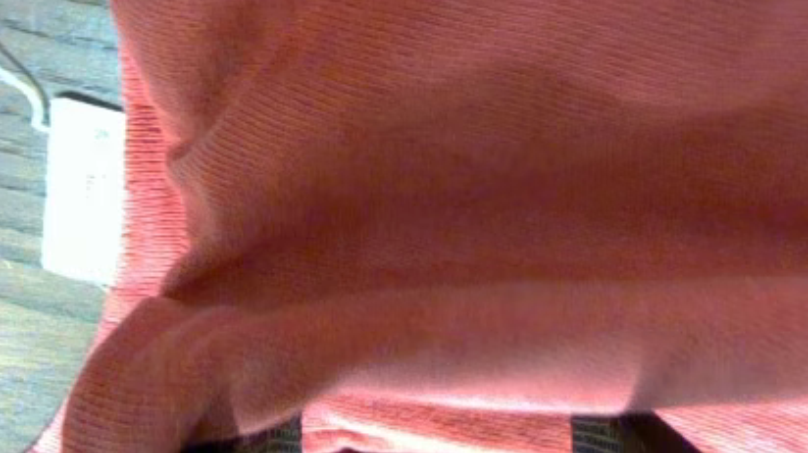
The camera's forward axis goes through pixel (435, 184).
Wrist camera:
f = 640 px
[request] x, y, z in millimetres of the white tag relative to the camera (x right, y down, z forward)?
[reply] [-52, 3, 94]
